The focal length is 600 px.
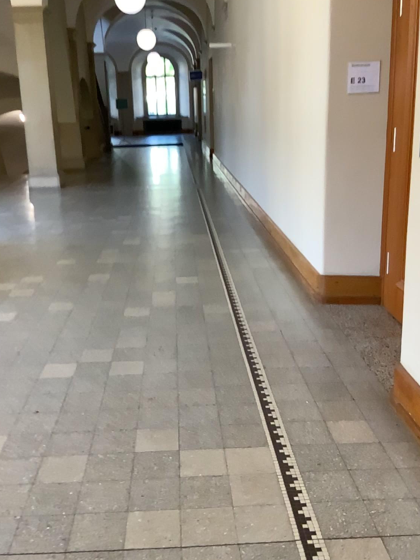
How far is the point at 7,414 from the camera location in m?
3.06

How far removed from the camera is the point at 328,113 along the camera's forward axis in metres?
4.22

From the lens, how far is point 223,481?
8.21 ft

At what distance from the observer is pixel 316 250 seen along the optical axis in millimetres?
4612

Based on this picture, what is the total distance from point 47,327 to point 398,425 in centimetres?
245

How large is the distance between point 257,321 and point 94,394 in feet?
4.63

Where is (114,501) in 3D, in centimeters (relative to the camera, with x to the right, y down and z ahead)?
(-38, 87, 239)

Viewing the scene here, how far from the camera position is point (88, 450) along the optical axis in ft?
8.95

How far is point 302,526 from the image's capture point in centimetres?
222

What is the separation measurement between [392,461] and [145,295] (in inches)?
104

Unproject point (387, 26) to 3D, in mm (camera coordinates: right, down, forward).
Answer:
(1210, -1734, 4073)

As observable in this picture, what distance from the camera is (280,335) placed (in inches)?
157

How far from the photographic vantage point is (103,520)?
227 cm

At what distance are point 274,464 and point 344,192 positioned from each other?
2.39 metres

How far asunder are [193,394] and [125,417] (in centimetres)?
40

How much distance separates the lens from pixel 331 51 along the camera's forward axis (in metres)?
4.12

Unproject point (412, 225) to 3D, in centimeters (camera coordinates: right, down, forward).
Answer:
(93, -25, 277)

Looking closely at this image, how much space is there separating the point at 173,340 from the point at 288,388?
0.96 metres
